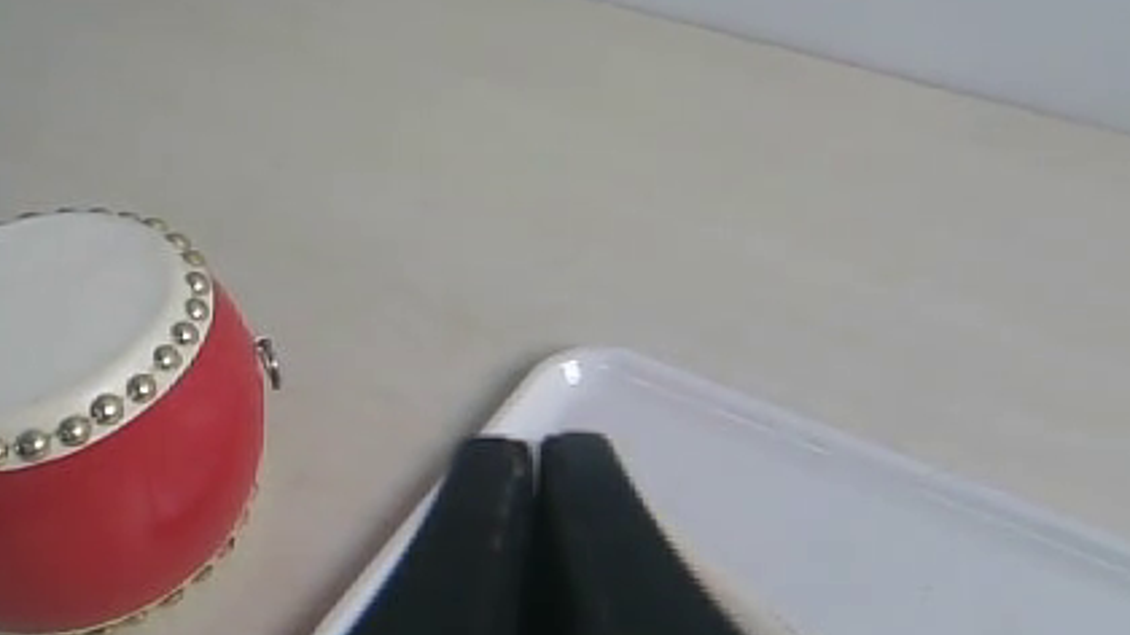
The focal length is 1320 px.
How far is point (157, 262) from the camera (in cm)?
45.6
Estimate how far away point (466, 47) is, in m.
0.761
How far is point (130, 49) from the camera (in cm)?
78.2
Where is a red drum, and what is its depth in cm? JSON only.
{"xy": [52, 386], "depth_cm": 41.1}
